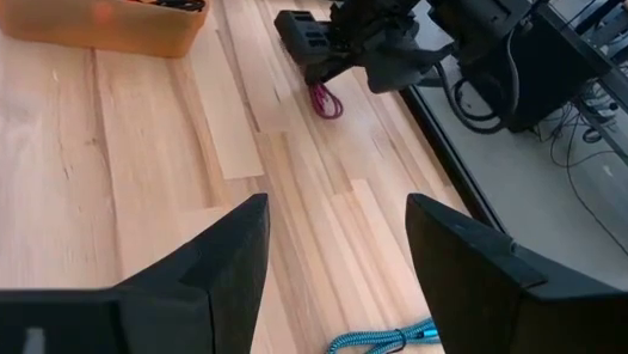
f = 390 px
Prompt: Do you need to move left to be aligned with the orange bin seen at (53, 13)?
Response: Yes.

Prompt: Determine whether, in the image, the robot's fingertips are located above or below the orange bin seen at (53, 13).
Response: Below.

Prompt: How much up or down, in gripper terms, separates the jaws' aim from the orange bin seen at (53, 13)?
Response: 4.3cm up.

